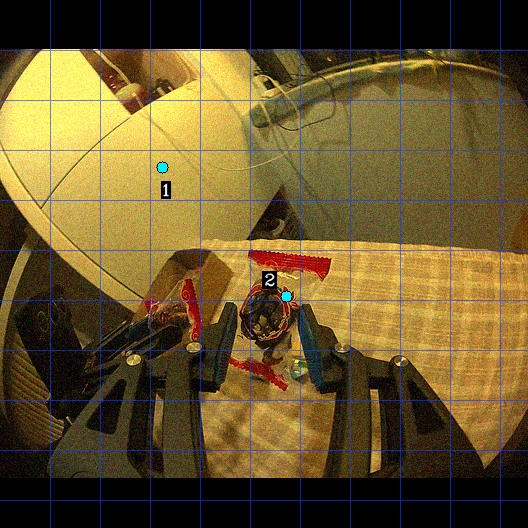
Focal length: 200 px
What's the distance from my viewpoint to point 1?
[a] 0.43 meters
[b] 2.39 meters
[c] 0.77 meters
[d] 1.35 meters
a

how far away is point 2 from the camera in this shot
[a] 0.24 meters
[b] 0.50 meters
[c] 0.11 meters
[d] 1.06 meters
c

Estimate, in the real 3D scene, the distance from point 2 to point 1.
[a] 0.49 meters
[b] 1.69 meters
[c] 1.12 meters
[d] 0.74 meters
a

